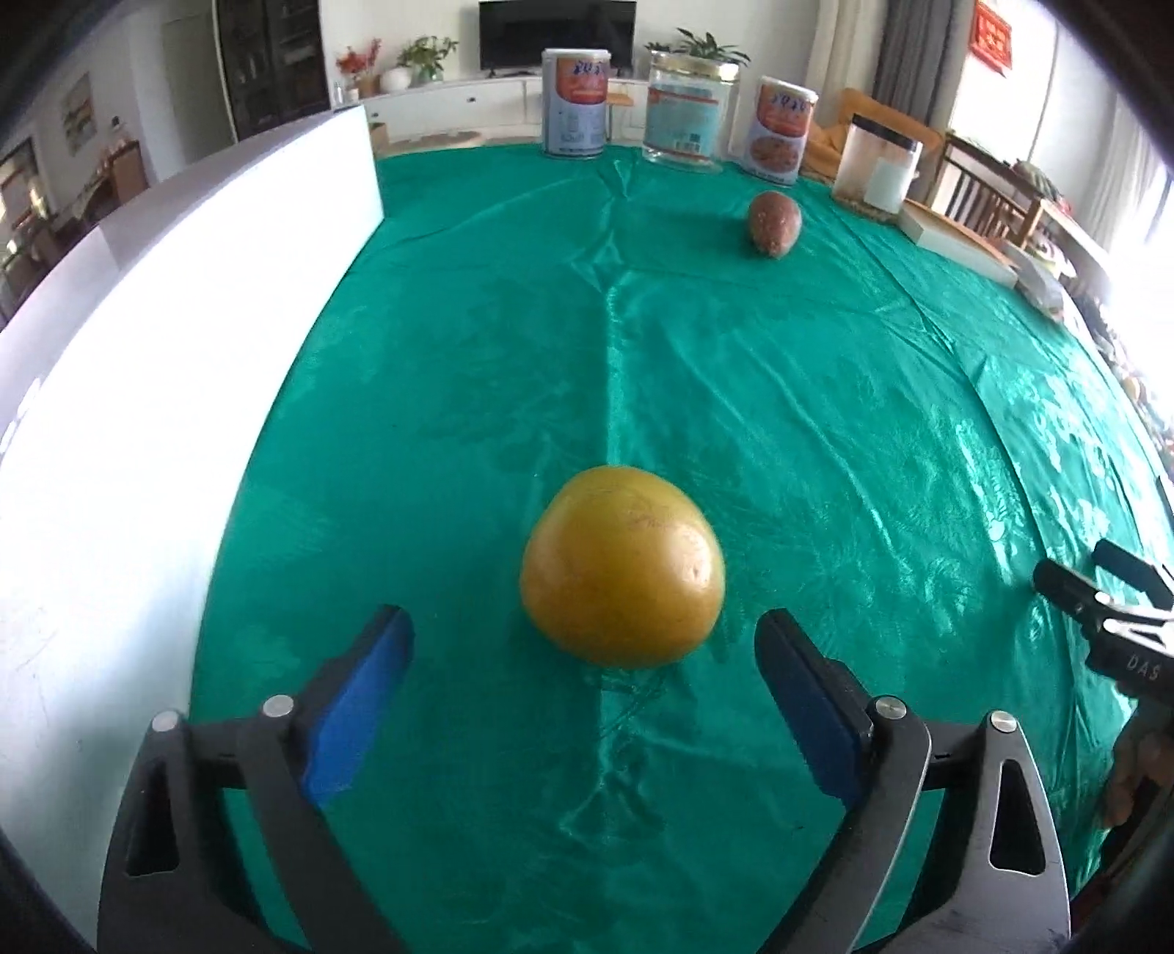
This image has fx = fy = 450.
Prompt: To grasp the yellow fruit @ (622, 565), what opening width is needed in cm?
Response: 4.3 centimeters

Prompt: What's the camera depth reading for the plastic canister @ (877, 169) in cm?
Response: 27.4 centimeters

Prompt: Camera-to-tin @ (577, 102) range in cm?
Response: 27.4 centimeters

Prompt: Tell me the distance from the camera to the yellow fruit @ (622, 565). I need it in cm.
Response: 8.2 centimeters

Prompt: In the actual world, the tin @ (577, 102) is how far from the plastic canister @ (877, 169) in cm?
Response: 27.7 centimeters

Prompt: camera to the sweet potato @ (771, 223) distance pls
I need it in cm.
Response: 21.4 centimeters

